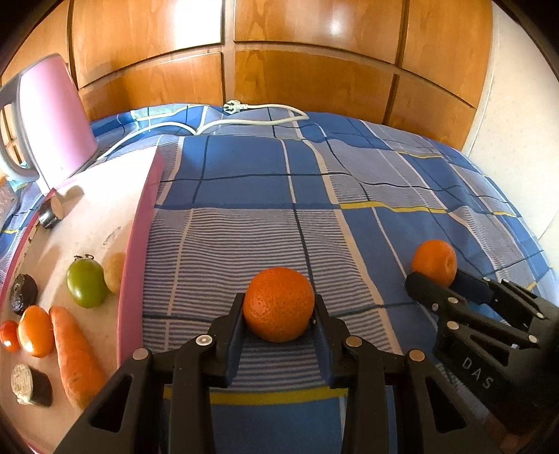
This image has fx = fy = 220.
the orange located at <278, 305> real width ... 0.033 m
